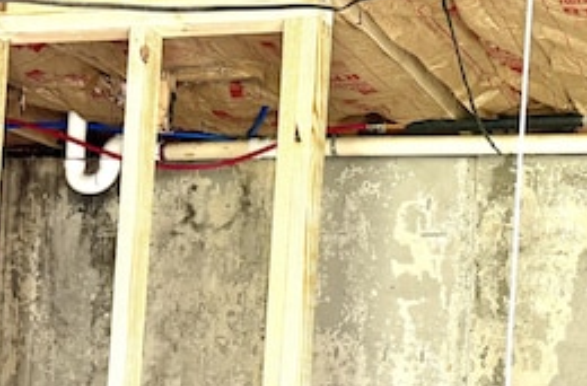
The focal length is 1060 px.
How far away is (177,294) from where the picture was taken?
367 centimetres

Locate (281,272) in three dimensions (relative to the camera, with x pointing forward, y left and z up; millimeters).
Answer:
(2107, 24, -157)

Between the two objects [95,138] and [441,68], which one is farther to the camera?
[95,138]

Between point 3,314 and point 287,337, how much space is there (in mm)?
2062

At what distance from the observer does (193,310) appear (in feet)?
12.0

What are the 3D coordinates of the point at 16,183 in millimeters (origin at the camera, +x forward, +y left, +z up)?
(3934, 988, 26)

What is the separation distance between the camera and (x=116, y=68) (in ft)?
9.54

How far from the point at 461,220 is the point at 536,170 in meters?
0.28

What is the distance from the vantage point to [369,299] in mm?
3421

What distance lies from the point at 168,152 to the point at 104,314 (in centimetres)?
61

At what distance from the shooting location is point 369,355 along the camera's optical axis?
339cm

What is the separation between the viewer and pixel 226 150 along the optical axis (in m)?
3.58

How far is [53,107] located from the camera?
3389 mm

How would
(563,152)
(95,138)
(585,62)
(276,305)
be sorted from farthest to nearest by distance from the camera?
1. (95,138)
2. (563,152)
3. (585,62)
4. (276,305)

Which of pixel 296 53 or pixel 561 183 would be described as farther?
pixel 561 183

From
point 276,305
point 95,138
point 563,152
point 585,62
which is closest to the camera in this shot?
point 276,305

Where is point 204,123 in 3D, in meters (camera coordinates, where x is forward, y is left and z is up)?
(3.49, 0.28, 0.22)

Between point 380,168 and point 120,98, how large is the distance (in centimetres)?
85

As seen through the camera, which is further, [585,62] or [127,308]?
[585,62]

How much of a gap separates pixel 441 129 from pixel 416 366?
0.75 metres

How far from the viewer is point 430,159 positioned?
11.2 feet

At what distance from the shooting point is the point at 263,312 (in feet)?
11.7

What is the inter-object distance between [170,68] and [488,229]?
43.8 inches
